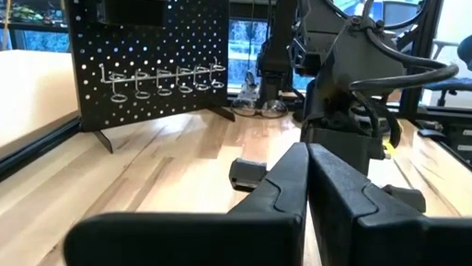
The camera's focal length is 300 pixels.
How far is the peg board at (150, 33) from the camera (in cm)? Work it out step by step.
Actual size ≈ 28.3 cm
Edges: (69, 33), (227, 33)
Size in pixels = 227 − 69 = 158 px
Distance = focal length × actual size ÷ size in pixels = 300 × 28.3 ÷ 158 = 53.7 cm
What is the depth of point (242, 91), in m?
0.813
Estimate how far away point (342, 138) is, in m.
0.241
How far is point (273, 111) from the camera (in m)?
0.734
